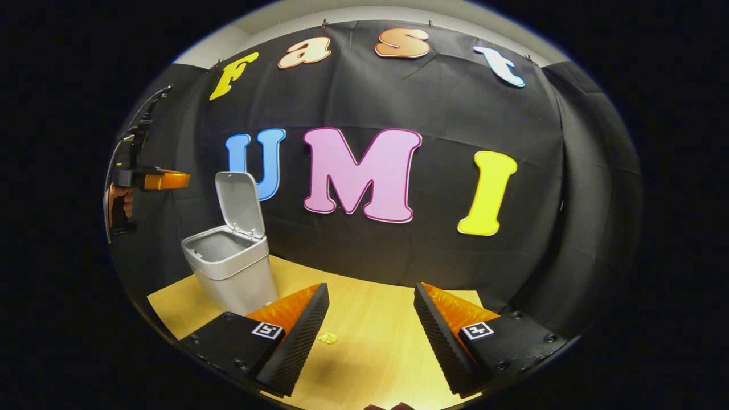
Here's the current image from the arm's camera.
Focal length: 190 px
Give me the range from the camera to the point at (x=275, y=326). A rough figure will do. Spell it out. Seven centimetres
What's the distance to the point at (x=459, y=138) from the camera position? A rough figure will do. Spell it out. Forty-two centimetres
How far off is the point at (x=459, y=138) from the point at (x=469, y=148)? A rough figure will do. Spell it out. Four centimetres
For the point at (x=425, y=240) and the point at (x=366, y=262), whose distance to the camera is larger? The point at (x=366, y=262)
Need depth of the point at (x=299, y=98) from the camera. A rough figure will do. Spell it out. Forty-eight centimetres
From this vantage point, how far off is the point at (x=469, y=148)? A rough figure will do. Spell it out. Forty-two centimetres
